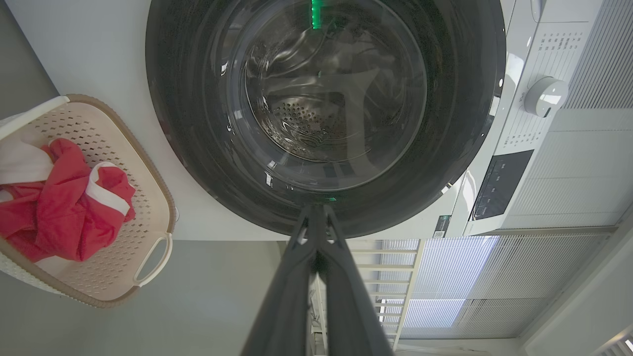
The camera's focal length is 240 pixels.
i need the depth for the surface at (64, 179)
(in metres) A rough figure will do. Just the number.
0.31
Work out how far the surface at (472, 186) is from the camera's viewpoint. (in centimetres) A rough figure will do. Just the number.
42
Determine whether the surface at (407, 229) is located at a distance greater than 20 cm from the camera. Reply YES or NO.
YES.
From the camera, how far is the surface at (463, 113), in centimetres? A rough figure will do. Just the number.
31
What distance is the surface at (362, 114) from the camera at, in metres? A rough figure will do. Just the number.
0.38
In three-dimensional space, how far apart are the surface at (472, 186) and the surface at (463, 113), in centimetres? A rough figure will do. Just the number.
17
